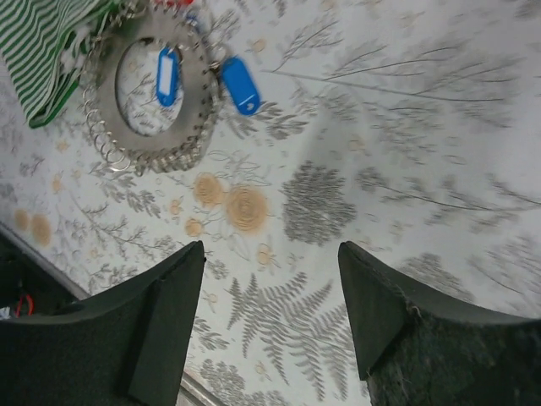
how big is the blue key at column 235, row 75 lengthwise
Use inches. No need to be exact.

About 2 inches.

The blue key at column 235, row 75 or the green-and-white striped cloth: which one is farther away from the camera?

The green-and-white striped cloth.

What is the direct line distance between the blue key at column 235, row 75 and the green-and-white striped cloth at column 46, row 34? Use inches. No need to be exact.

About 9 inches.

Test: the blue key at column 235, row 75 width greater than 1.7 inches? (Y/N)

N.

